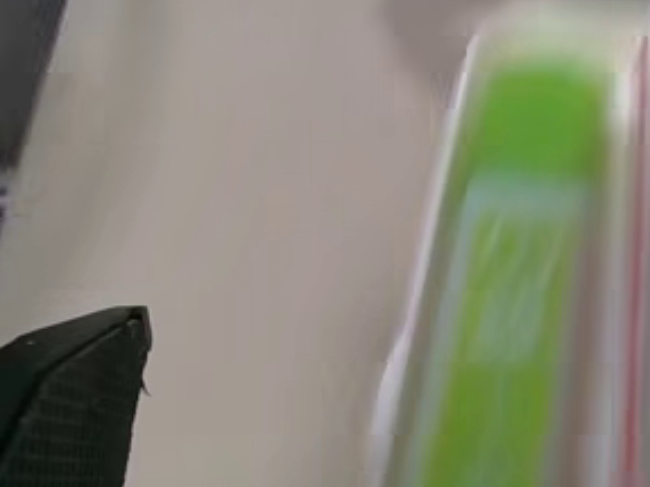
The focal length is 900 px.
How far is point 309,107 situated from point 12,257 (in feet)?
0.244

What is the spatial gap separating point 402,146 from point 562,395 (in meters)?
0.075

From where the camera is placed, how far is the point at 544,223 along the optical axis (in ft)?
0.538

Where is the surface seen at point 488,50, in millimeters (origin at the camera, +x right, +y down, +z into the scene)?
(38, -44, 204)

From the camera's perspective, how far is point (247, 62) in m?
0.224

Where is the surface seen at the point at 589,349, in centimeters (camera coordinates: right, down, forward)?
(4.8, 1.9, 15.8)

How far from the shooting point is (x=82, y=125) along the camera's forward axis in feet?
0.721

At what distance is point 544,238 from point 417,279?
0.026 m

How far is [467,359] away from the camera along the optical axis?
151 millimetres

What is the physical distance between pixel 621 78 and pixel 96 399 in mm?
151

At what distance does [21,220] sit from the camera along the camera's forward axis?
0.671 ft

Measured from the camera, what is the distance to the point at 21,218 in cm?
20.5

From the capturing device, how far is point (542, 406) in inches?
5.69

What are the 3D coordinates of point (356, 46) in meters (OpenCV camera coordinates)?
(0.008, -0.049, 0.222)

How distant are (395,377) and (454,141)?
0.051m

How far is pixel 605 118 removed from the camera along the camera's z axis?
182 mm

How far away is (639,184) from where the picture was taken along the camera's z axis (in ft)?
0.593
